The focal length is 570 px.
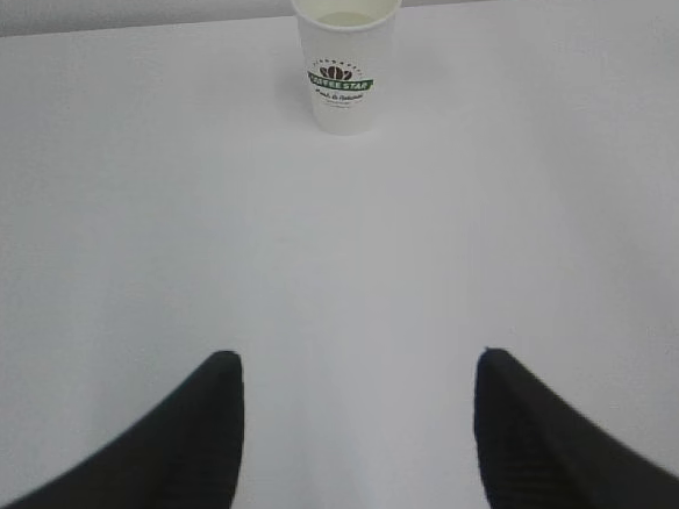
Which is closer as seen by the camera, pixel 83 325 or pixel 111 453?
pixel 111 453

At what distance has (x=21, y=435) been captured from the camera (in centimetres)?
35.3

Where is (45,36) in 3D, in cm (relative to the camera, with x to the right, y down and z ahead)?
(-30.4, -22.6, 59.9)

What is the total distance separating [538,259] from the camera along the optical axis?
1.400ft

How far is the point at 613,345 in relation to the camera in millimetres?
384

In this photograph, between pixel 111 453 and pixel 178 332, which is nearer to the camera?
pixel 111 453

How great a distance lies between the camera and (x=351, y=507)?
32.6cm

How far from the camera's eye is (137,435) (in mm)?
87

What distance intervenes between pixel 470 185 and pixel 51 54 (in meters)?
0.437

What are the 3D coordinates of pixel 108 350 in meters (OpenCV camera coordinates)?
(-0.153, 0.063, 0.386)

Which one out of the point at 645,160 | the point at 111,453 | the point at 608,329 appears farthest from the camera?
the point at 645,160

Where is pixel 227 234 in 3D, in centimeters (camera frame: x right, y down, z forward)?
(-8.7, -1.6, 44.4)

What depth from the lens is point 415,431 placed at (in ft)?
1.152

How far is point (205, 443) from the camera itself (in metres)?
0.096

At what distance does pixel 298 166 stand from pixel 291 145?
27mm

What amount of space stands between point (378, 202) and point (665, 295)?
21.9 centimetres

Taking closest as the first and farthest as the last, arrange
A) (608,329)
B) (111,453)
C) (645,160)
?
(111,453), (608,329), (645,160)

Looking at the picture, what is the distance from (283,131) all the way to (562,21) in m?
0.337

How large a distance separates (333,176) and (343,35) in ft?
0.379

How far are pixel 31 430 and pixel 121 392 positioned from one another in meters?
0.054

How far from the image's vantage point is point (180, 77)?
0.560 metres

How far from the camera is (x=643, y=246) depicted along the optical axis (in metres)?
0.432

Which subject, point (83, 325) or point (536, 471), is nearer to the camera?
point (536, 471)
